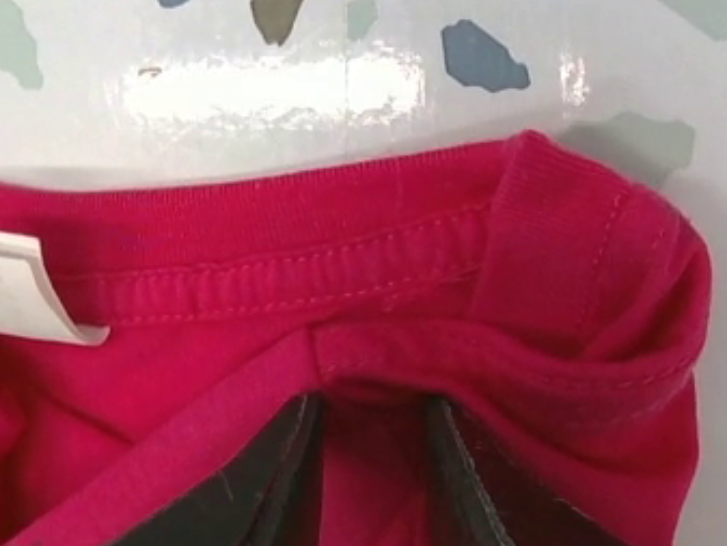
Seen from the camera, the spot at (305, 260) lies at a depth of 147 millimetres.
In the real scene, the spot at (516, 339) and the spot at (391, 52) are separated by 52 millimetres, point to point.
In this image, the depth of the spot at (391, 52) is roughly 143 millimetres.
